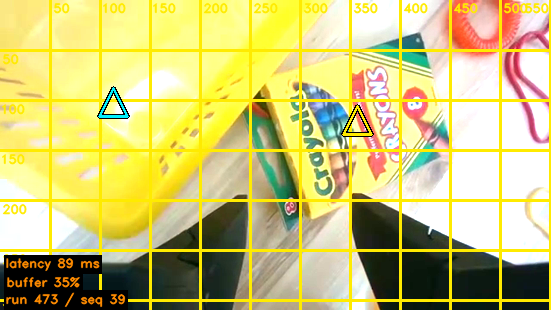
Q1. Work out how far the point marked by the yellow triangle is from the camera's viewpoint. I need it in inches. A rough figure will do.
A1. 5

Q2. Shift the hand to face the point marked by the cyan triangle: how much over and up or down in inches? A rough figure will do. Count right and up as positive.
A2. -3, +1

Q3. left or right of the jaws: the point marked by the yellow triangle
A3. right

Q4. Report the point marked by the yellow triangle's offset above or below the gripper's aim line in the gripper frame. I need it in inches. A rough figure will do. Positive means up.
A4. +1

